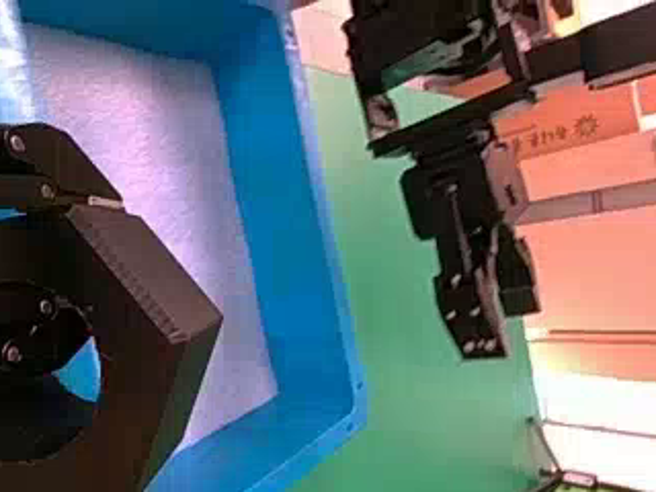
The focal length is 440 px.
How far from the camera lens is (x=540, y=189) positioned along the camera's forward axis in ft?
7.693

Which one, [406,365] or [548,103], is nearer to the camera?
[406,365]

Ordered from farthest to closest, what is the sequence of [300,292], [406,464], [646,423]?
[646,423] → [406,464] → [300,292]

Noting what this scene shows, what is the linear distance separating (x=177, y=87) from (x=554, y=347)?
2403 mm

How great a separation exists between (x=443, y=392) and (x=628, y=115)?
202.5 centimetres

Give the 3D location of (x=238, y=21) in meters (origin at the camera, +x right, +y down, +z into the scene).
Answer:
(-0.076, -0.192, 0.373)

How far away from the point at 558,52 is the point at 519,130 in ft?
7.715

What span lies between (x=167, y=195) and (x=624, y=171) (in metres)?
2.354

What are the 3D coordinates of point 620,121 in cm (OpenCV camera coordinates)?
(134.7, -57.5, 212.7)

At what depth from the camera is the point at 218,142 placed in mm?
414

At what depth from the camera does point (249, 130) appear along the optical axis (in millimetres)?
405

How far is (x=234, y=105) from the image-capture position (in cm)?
41.1

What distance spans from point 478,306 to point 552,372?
2.412 meters

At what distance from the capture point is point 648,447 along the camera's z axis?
1.314 metres

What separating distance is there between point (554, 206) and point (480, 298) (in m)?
2.372

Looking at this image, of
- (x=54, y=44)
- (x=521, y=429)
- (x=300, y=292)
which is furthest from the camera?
(x=521, y=429)

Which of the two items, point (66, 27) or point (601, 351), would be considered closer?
point (66, 27)

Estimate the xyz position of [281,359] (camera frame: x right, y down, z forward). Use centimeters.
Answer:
(-4.5, 10.9, 42.1)

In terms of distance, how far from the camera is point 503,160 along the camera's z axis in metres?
0.269

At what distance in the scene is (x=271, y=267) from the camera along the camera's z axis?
411mm

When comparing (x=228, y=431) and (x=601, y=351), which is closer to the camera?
(x=228, y=431)

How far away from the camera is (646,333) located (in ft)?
6.936

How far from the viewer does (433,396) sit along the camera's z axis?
67.2 cm
